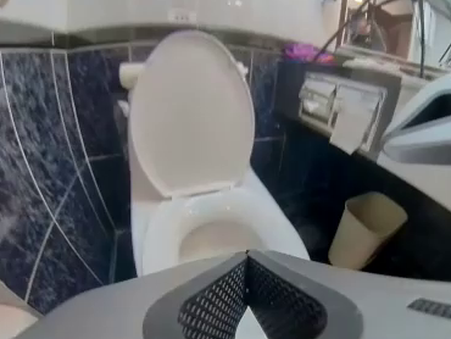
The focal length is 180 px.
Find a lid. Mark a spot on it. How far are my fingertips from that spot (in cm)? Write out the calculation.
Where the fingertips would meet: pixel (258, 244), depth ≈ 11.0 cm
Lid: pixel (191, 103), depth ≈ 48.8 cm
Forward = object depth - fingertip depth = 48.8 - 11.0 = 37.8 cm
Right of the fingertips ≈ -15.7 cm
Down from the fingertips ≈ -20.9 cm
Distance = √(forward² + right² + down²) = √(37.8² + (-15.7)² + (-20.9)²) = 46.0 cm
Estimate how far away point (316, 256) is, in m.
0.81
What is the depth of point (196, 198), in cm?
51.0
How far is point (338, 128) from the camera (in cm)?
52.7
